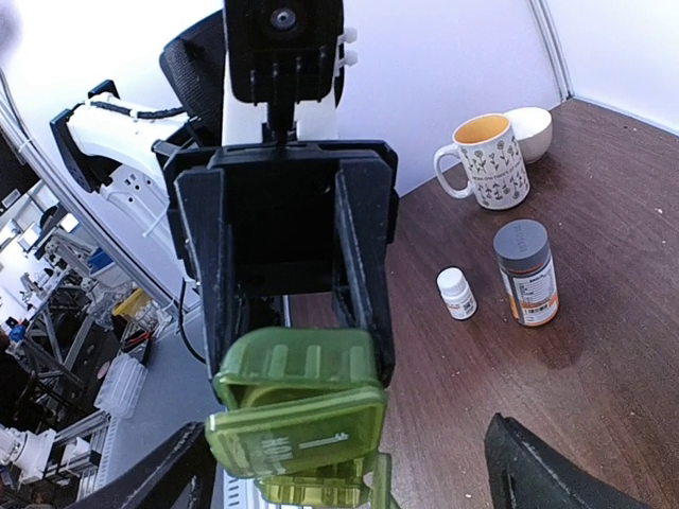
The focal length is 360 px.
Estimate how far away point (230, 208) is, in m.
0.14
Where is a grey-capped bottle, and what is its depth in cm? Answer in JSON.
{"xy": [527, 270], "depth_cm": 28.9}
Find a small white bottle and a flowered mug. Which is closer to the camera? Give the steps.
Small white bottle: at (456, 292), depth ~ 37.5 cm
Flowered mug: at (487, 159), depth ~ 43.8 cm
Compare the depths: 37.5 < 43.8
Answer: small white bottle
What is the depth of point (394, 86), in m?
0.61
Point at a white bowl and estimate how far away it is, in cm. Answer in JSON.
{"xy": [529, 129], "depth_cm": 52.6}
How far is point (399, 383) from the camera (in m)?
0.38
